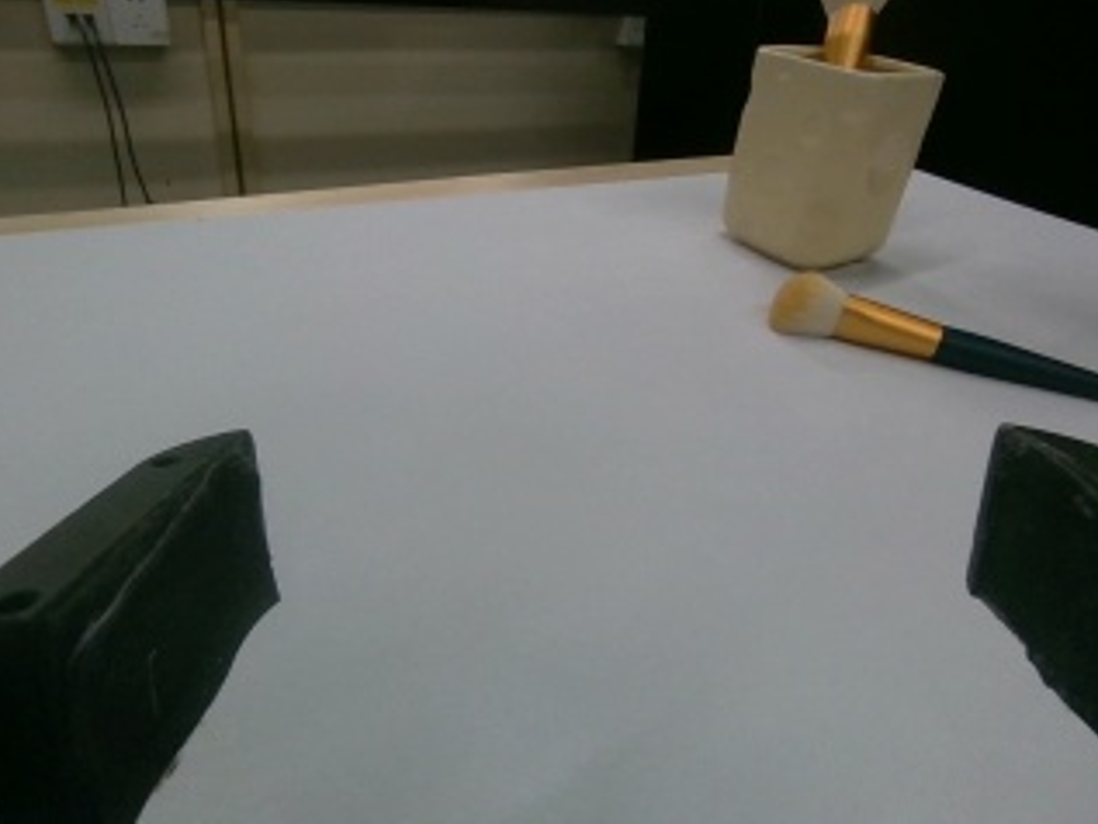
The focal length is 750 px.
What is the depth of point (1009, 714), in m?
0.192
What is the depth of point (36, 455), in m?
0.239
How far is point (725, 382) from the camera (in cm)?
32.0
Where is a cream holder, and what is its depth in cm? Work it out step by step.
Position in the image: (833, 129)
Endpoints: (740, 136), (905, 178)
Apparent span = √((905 − 740)² + (178 − 136)²) = 170 px
Physical span ≈ 9.5 cm
Distance = focal length × physical span / apparent span = 750 × 9.5 / 170 = 41.9 cm
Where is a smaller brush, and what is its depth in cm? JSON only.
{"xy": [815, 313], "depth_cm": 35.6}
